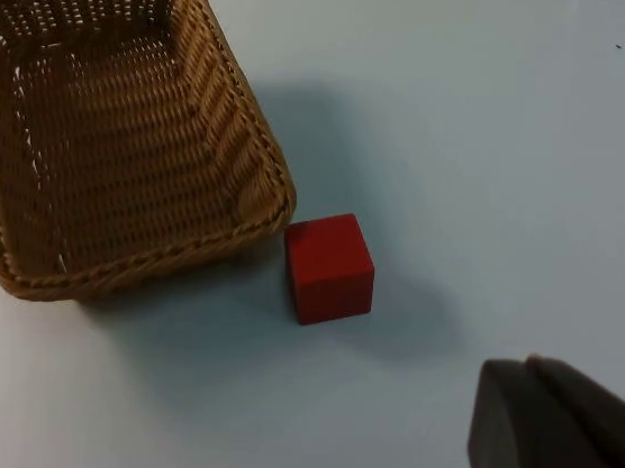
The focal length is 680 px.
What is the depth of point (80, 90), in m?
0.608
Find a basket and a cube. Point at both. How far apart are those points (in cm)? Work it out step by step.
Basket: at (128, 164), depth ≈ 55.2 cm
Cube: at (331, 271), depth ≈ 42.9 cm
Difference across the image ≈ 17.0 cm
Depth difference = 55.2 - 42.9 = 12.3 cm
Straight-line distance = √(difference across the image² + depth difference²) = √(17.0² + 12.3²) = 21.0 cm
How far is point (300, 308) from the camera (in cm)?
44.6
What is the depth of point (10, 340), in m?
0.474
